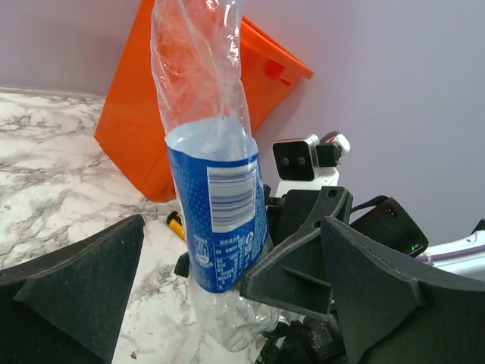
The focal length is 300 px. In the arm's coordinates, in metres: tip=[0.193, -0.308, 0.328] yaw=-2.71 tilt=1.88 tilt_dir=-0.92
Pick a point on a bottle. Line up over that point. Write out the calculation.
Bottle: pixel (195, 64)
Where the gripper would land: (231, 223)
Error right in the picture ≈ -0.051 m
Error up in the picture ≈ 0.008 m
Picture right, in the arm's axes = (cos(yaw), sin(yaw)) = (cos(-2.71), sin(-2.71)) = (-0.908, -0.418)
Picture up, in the arm's axes = (-sin(yaw), cos(yaw)) = (0.418, -0.908)
Move = error right × picture right + error up × picture up = -0.051 × (-0.908, -0.418) + 0.008 × (0.418, -0.908) = (0.050, 0.014) m
Target = tip + move = (0.193, -0.308) + (0.050, 0.014) = (0.243, -0.294) m
Length of the move = √(0.050² + 0.014²) = 0.052 m
Lined up before the move (within 0.02 m)? 0.052 ≥ 0.02, so no
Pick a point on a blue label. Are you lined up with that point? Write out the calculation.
Blue label: pixel (221, 197)
Where the gripper would land: (231, 223)
Error right in the picture ≈ -0.014 m
Error up in the picture ≈ -0.009 m, ignoring height (the point only appears above the landing spot because of the viewpoint)
Picture right, in the arm's axes = (cos(yaw), sin(yaw)) = (cos(-2.71), sin(-2.71)) = (-0.908, -0.418)
Picture up, in the arm's axes = (-sin(yaw), cos(yaw)) = (0.418, -0.908)
Move = error right × picture right + error up × picture up = -0.014 × (-0.908, -0.418) + (-0.009) × (0.418, -0.908) = (0.009, 0.014) m
Target = tip + move = (0.193, -0.308) + (0.009, 0.014) = (0.202, -0.294) m
Length of the move = √(0.009² + 0.014²) = 0.017 m
Lined up (within 0.02 m)? 0.017 < 0.02, so yes
